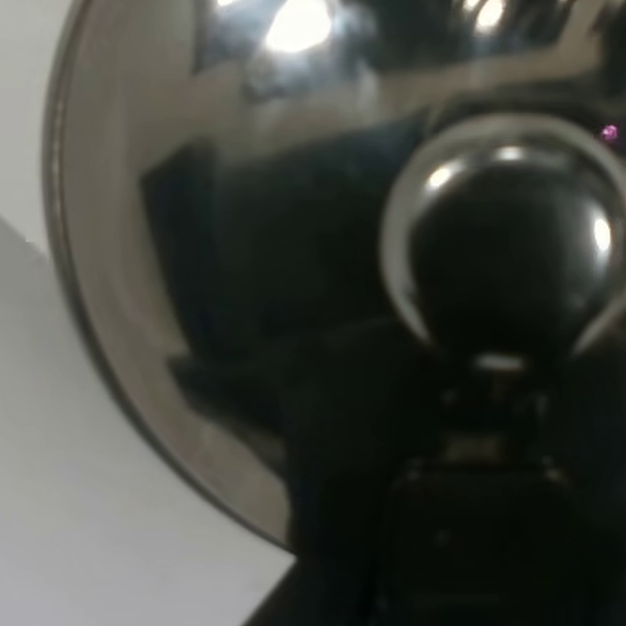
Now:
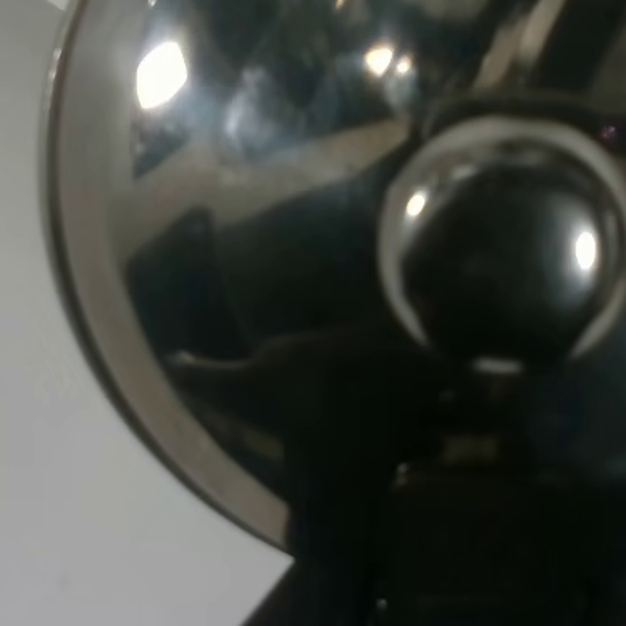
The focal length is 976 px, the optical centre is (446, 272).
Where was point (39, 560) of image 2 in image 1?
out of view
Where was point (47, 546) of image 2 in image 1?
out of view
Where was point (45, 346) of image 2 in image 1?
out of view
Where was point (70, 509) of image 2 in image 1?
out of view
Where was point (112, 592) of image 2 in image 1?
out of view
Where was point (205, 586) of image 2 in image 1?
out of view
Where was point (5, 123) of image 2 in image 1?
out of view
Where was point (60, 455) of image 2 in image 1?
out of view
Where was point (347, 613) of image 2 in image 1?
on the gripper
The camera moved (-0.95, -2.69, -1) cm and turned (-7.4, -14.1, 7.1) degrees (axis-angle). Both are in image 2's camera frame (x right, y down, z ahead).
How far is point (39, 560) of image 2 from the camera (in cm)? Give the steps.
Same point in image 1: out of view, so can't triangulate
Estimated depth ≈ 40.6 cm
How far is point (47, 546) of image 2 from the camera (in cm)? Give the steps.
Same point in image 1: out of view, so can't triangulate
Estimated depth ≈ 40.9 cm
